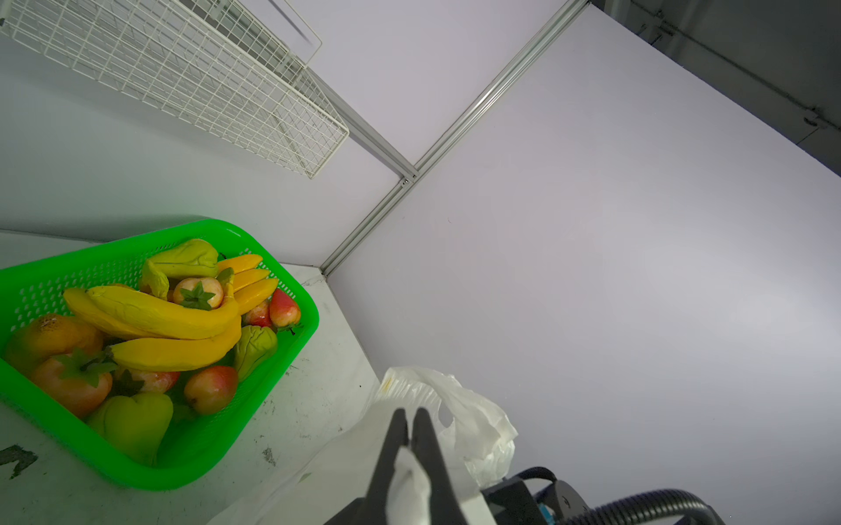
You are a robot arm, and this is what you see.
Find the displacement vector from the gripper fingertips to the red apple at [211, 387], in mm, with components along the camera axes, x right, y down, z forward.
(-269, 111, 302)
